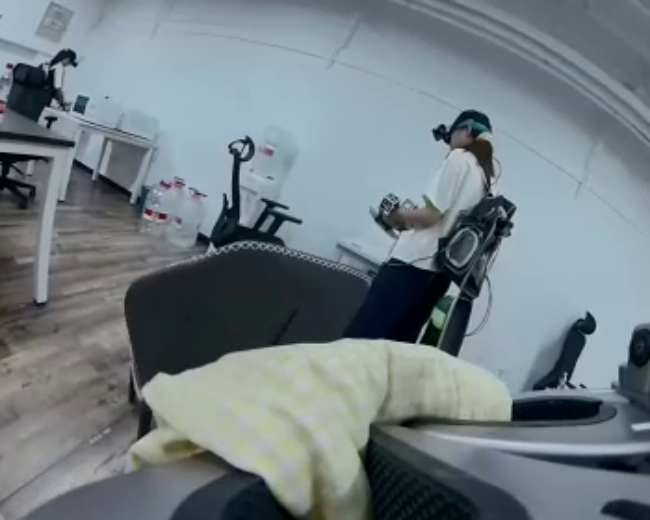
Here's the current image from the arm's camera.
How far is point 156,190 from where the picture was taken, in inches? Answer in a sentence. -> Point 156,190 has a depth from the camera of 87.0 inches.
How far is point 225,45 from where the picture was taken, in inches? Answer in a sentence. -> Point 225,45 has a depth from the camera of 100.0 inches.
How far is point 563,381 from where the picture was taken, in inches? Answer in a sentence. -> Point 563,381 has a depth from the camera of 67.7 inches.
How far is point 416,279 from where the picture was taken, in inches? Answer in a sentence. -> Point 416,279 has a depth from the camera of 42.2 inches.
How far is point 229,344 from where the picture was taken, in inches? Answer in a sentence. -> Point 229,344 has a depth from the camera of 16.4 inches.
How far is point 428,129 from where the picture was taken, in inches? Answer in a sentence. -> Point 428,129 has a depth from the camera of 84.5 inches.
